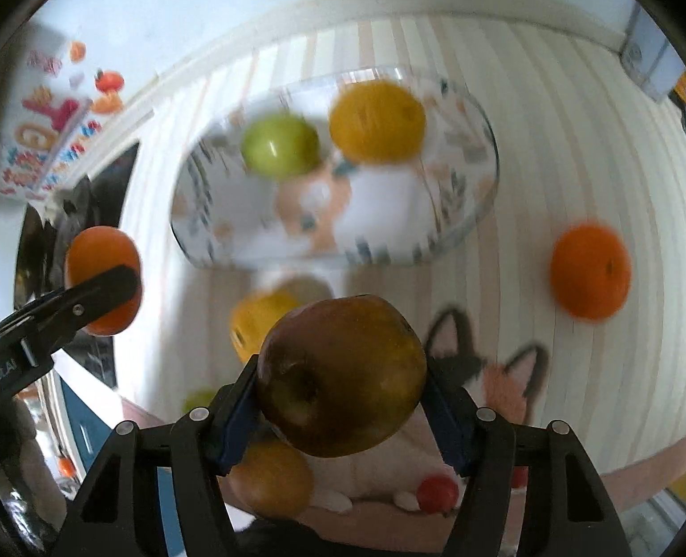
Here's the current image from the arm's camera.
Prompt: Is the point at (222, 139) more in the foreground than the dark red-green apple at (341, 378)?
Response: No

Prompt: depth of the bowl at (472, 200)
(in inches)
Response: Estimated at 6.1 inches.

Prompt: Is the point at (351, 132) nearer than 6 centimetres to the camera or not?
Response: No

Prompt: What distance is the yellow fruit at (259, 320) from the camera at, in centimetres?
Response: It's 15.3 centimetres away.

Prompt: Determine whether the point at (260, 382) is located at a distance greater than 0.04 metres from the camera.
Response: Yes

